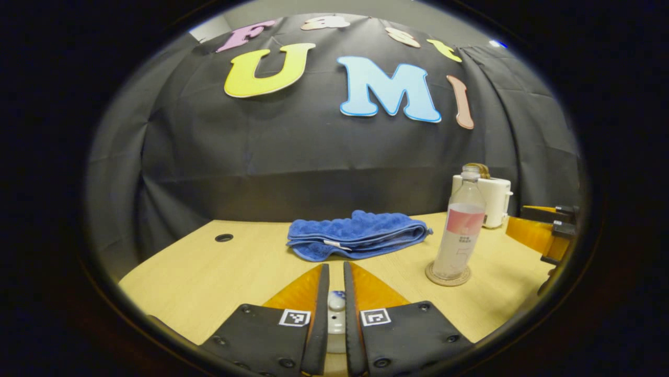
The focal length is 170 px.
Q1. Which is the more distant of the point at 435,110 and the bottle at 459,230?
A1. the point at 435,110

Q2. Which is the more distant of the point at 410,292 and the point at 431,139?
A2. the point at 431,139

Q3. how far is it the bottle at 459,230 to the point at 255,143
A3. 56.5 centimeters

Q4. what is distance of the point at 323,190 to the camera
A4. 51.5 centimeters

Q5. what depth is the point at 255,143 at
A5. 46.9 centimeters

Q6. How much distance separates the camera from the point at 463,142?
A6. 46.6 centimeters

